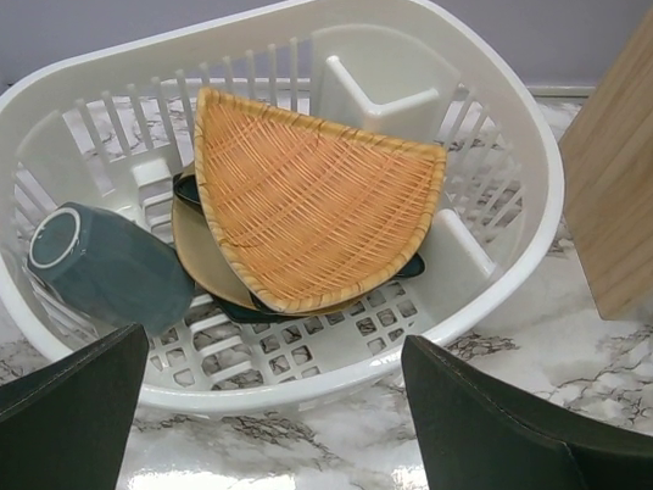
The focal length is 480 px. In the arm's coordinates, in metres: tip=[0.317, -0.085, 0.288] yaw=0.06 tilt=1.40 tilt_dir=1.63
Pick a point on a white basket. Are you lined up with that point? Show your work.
White basket: pixel (94, 129)
Where the gripper would land if lowered straight down: (277, 479)
Offset right in the picture ≈ -0.163 m
Offset up in the picture ≈ 0.274 m
Picture right, in the arm's axes = (cos(yaw), sin(yaw)) = (cos(0.06), sin(0.06)) = (0.998, 0.060)
Picture up, in the arm's axes = (-sin(yaw), cos(yaw)) = (-0.060, 0.998)
Move = offset right × picture right + offset up × picture up = -0.163 × (0.998, 0.060) + 0.274 × (-0.060, 0.998) = (-0.179, 0.264) m
Goal = tip + move = (0.317, -0.085) + (-0.179, 0.264) = (0.138, 0.179) m
Distance to move = √((-0.179)² + 0.264²) = 0.319 m
Lined up (within 0.02 m)? 0.319 ≥ 0.02, so no
